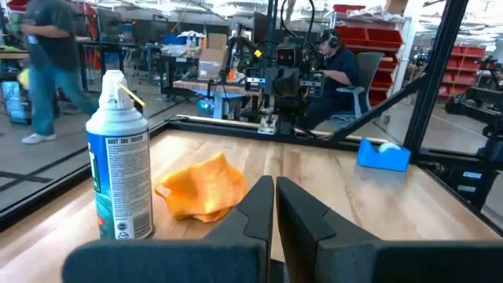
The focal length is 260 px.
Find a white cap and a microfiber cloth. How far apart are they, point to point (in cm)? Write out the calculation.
White cap: pixel (115, 99), depth ≈ 27.1 cm
Microfiber cloth: pixel (207, 185), depth ≈ 38.5 cm
Gap across the image ≈ 13.5 cm
Depth gap = 38.5 − 27.1 = 11.4 cm
Total distance = √(gap across the image² + depth gap²) = √(13.5² + 11.4²) = 17.7 cm
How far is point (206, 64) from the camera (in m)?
2.865
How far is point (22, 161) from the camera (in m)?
2.262
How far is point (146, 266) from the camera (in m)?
0.036
